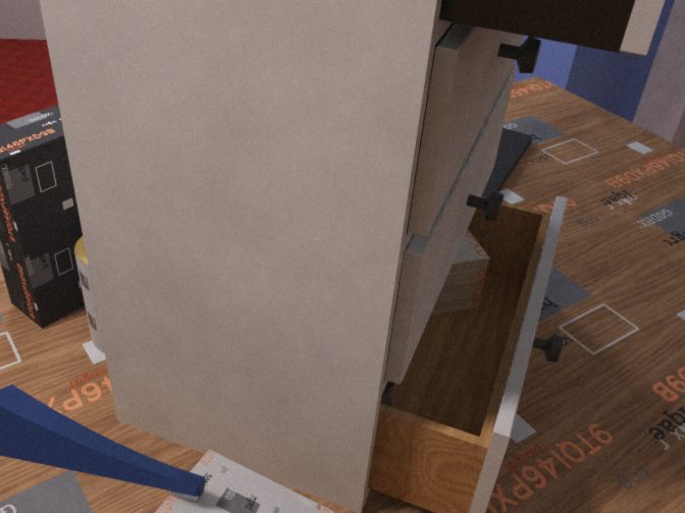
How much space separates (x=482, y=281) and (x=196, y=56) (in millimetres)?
460

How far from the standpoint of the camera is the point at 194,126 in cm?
43.9

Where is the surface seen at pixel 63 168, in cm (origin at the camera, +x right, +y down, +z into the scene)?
(-26.7, -8.4, 68.2)

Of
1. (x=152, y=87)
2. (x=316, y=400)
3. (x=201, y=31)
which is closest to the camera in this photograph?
(x=201, y=31)

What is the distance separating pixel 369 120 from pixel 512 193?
67.5cm

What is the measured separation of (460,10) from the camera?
36.3 cm

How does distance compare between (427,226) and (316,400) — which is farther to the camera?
(316,400)

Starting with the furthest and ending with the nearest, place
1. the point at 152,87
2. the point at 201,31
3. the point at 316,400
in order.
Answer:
the point at 316,400
the point at 152,87
the point at 201,31

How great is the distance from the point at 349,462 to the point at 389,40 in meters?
0.343

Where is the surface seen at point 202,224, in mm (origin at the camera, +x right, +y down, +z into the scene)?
(-95, -22, 483)

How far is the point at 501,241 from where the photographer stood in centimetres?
82.6

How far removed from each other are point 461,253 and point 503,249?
0.301 ft

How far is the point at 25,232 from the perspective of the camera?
679 mm

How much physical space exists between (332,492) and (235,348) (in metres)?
0.158

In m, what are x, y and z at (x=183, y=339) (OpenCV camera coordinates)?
(-0.124, 0.065, 0.559)

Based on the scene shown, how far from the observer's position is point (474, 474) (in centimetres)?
55.4

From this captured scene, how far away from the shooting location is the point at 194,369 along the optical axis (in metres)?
0.576

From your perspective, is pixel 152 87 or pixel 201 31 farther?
pixel 152 87

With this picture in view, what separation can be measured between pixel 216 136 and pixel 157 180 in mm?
64

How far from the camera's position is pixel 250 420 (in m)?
0.587

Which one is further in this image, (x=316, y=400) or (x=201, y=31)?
(x=316, y=400)

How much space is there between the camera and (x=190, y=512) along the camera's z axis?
37.7cm

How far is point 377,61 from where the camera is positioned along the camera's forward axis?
37.3 cm
